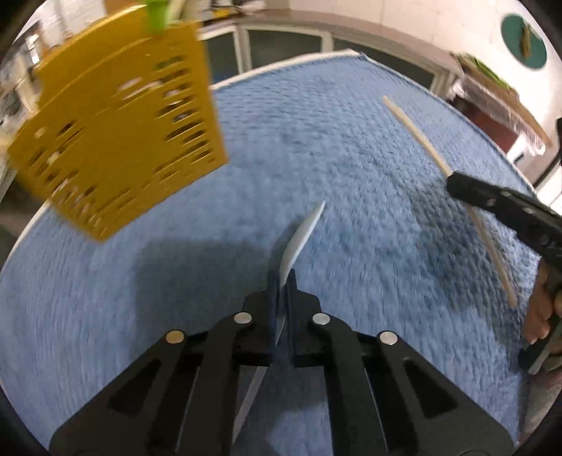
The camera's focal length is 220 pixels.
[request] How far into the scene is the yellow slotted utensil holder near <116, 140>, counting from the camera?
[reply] Approx. 109 mm
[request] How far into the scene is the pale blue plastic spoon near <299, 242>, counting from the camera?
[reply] Approx. 134 mm
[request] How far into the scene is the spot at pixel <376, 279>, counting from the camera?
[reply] Approx. 137 mm
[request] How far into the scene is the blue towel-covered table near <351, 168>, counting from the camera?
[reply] Approx. 186 mm
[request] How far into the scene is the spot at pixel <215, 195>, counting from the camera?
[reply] Approx. 173 mm
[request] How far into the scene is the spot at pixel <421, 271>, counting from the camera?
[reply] Approx. 138 mm
